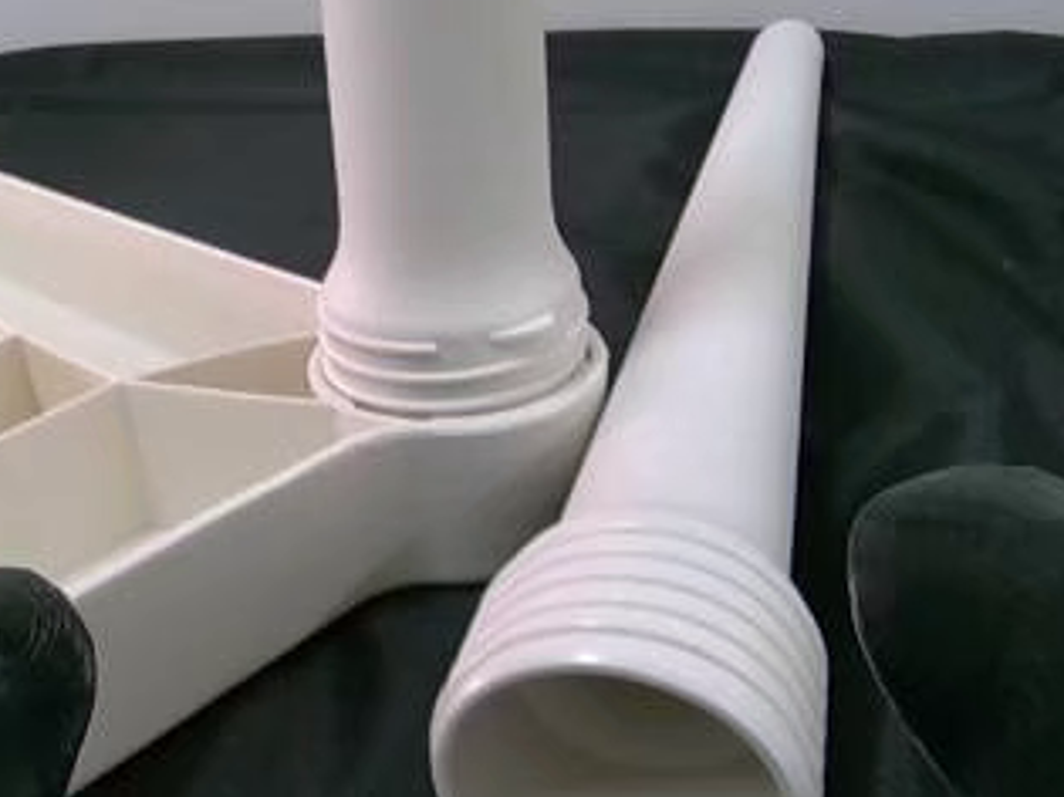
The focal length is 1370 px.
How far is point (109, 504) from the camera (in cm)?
25.7
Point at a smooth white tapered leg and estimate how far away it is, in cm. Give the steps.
Position in the image: (457, 305)
Edge pixels: (326, 37), (542, 30)
Size in the image = sqrt((542 - 326)^2 + (37 - 30)^2) = 216 px
True size ≈ 3.5 cm
Distance = focal length * true size / size in the image = 1370 * 3.5 / 216 = 22.2 cm
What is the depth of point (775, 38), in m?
0.48
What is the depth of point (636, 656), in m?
0.16
